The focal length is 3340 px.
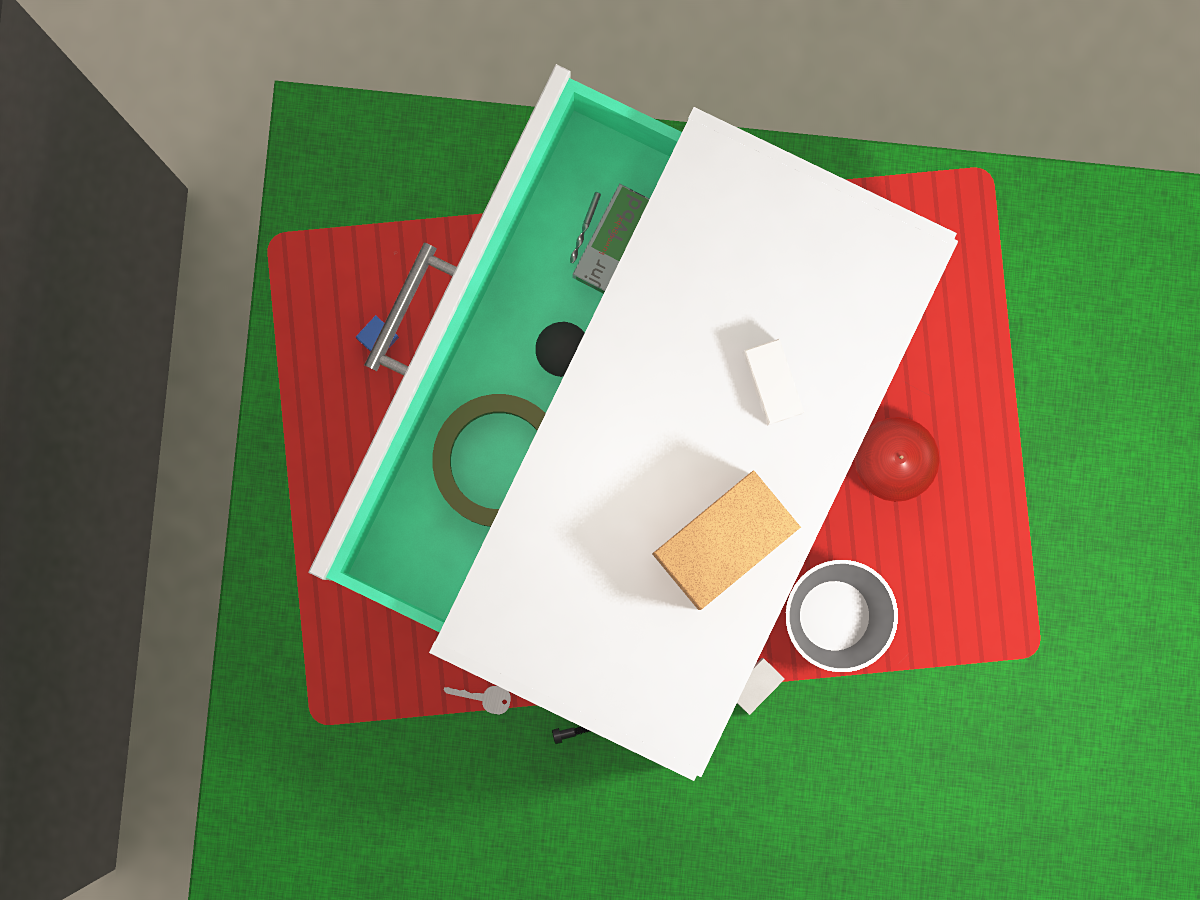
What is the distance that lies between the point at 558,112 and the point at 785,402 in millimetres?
286

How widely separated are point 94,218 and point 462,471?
617 millimetres

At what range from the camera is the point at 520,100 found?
3724 millimetres

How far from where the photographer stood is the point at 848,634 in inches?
108.27

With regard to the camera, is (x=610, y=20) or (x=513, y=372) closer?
(x=513, y=372)

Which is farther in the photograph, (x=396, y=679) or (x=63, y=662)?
(x=63, y=662)

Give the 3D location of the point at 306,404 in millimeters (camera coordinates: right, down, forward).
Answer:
(-242, -38, 2759)

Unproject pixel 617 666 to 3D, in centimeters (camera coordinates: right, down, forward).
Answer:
(1.3, 16.1, 247.8)

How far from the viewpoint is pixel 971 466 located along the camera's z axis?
276.2cm

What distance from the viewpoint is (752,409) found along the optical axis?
2488 mm

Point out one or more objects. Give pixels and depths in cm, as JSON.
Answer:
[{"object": "ball", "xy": [558, 347], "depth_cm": 257.6}, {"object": "key", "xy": [487, 698], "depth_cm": 274.6}]

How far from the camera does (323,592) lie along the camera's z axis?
275.2 centimetres

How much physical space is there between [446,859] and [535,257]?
508mm

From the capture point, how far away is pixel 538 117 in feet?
8.230

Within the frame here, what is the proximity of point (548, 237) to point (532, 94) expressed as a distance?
112.6 centimetres

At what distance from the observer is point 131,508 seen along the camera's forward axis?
3513 mm

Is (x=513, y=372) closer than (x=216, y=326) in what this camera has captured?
Yes

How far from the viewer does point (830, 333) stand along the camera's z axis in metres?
2.491
